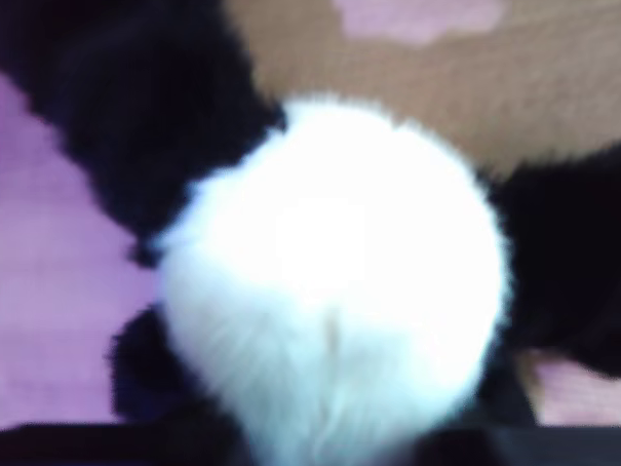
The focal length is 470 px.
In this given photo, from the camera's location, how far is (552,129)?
0.412 ft

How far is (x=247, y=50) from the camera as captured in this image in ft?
0.435

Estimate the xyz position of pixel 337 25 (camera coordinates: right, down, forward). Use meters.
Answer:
(0.007, -0.056, 0.127)

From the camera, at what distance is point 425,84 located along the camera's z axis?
0.419 ft

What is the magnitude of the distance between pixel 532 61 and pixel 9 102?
0.157 meters

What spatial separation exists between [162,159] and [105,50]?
0.030 meters

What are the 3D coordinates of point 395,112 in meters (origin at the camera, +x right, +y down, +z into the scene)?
(0.024, -0.034, 0.132)

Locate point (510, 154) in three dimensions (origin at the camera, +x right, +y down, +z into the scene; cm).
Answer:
(5.6, -2.2, 13.0)

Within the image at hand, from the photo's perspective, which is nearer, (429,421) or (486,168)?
(429,421)

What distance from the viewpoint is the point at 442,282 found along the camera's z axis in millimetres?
85

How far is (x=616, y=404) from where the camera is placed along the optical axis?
5.94 inches

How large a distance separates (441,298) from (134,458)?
0.180ft

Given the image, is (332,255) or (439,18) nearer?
(332,255)

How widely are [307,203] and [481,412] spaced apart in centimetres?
4.9

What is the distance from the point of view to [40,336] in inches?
7.32

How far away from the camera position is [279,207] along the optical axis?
88mm

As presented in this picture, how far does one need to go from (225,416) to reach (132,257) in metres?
0.098

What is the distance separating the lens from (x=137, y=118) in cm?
11.8

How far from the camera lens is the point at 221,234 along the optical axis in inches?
3.55

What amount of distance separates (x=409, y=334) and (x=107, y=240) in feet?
0.400

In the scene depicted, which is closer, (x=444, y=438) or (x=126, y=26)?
(x=444, y=438)
